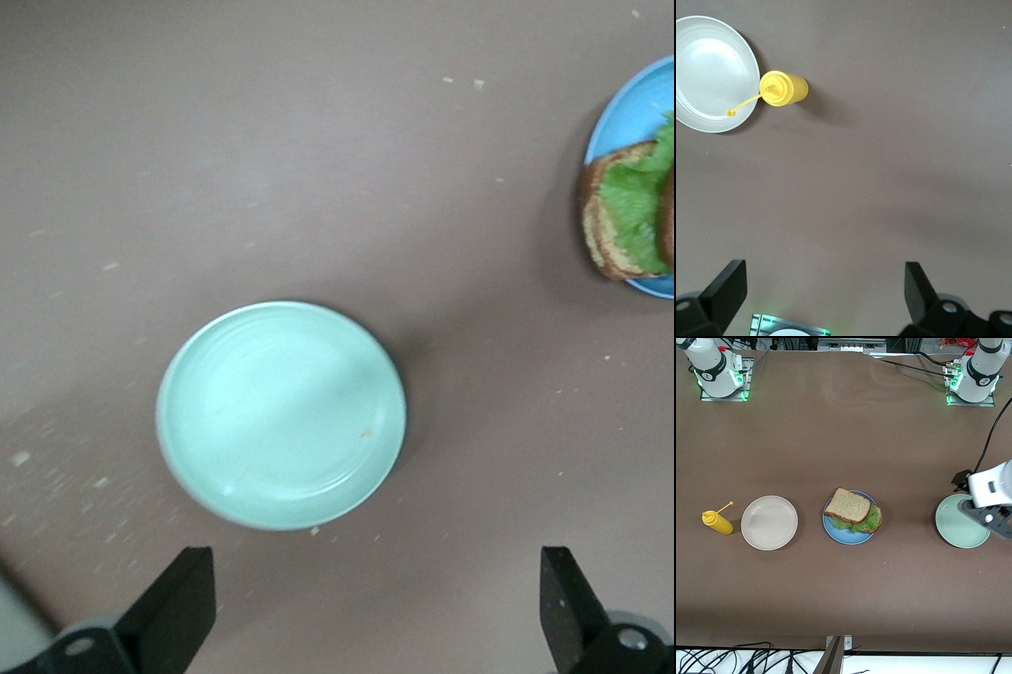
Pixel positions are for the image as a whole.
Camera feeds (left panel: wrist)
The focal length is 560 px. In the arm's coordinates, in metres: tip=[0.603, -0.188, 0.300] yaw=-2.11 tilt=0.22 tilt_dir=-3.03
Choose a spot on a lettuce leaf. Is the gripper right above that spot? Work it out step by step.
Lettuce leaf: at (653, 187)
Going straight down, the gripper lands at: (351, 331)
Offset right in the picture ≈ 0.234 m
Offset up in the picture ≈ 0.109 m
Picture right, in the arm's axes = (cos(yaw), sin(yaw)) = (cos(-2.11), sin(-2.11)) = (-0.513, -0.858)
Picture up, in the arm's axes = (-sin(yaw), cos(yaw)) = (0.858, -0.513)
Move = offset right · picture right + offset up · picture up = 0.234 · (-0.513, -0.858) + 0.109 · (0.858, -0.513) = (-0.027, -0.257) m
Goal = tip + move = (0.603, -0.188) + (-0.027, -0.257) = (0.576, -0.445) m
Length of the move = √((-0.027)² + (-0.257)²) = 0.258 m
Lined up (within 0.02 m)? 0.258 ≥ 0.02, so no
